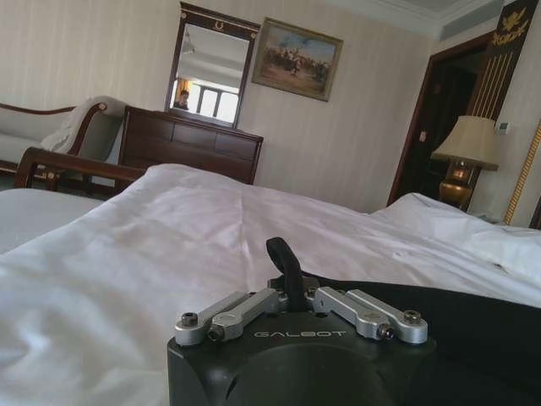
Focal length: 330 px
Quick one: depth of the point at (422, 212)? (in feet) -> Around 4.3 feet
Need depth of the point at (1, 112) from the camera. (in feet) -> Around 9.5 feet
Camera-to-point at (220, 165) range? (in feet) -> Around 9.5 feet
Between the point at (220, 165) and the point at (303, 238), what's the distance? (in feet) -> Around 7.4 feet
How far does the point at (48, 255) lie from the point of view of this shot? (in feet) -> Around 1.2 feet
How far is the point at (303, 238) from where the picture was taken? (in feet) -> Around 2.5 feet
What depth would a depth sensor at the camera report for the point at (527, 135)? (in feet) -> Around 7.1 feet
